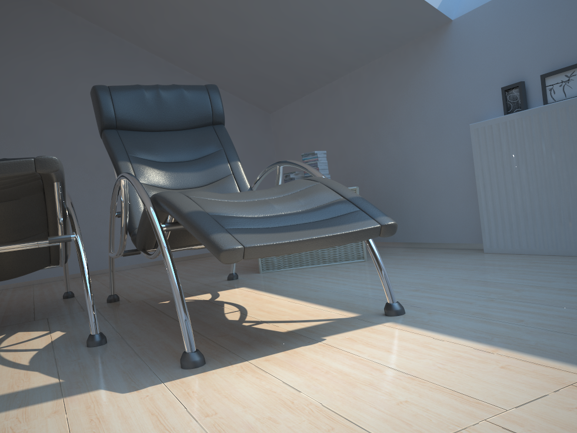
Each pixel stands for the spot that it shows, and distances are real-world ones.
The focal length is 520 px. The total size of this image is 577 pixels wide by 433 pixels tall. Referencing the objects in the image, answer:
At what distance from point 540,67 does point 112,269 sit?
264cm

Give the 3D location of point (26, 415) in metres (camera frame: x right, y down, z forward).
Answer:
(-0.66, 0.50, 1.31)

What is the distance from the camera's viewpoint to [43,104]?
494 cm

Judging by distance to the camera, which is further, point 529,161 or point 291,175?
point 291,175

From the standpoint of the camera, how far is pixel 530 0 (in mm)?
2867

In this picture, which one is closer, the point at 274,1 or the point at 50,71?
the point at 274,1

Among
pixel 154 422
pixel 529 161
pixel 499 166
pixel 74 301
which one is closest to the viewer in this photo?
pixel 154 422

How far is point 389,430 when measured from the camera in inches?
38.5

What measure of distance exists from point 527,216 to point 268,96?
10.8ft

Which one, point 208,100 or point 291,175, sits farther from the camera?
point 291,175

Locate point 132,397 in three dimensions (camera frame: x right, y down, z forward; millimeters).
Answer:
(-403, 467, 1349)

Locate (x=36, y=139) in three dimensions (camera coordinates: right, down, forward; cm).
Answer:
(-236, -73, 490)

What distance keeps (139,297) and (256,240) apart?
73.8 inches

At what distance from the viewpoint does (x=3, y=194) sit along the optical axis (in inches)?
78.8

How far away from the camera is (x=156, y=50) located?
5.29 metres

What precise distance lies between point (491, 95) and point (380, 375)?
2426 mm

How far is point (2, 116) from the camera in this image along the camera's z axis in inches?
188

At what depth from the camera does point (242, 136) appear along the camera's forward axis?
5.82 metres

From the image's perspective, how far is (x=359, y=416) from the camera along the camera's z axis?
1057 mm

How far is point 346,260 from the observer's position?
11.7ft

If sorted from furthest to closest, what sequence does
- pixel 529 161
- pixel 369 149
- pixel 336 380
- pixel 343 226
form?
pixel 369 149 > pixel 529 161 > pixel 343 226 > pixel 336 380

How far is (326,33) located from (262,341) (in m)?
2.92

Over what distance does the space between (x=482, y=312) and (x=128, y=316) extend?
1.65 meters
